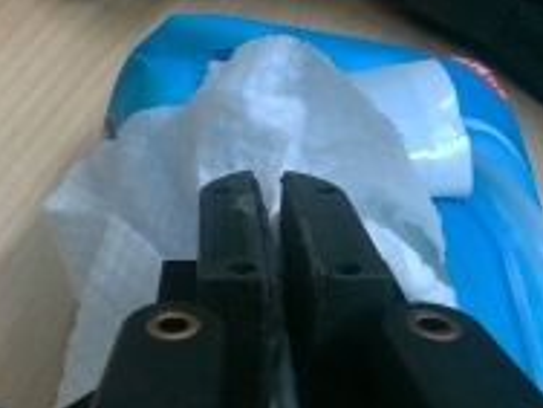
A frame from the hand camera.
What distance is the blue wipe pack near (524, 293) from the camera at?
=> 15.5cm.
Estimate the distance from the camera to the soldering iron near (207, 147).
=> Not in this picture.
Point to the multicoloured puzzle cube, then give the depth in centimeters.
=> No multicoloured puzzle cube in view.
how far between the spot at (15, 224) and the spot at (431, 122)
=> 13.3cm.
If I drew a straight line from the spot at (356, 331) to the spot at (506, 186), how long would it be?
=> 10.5cm.
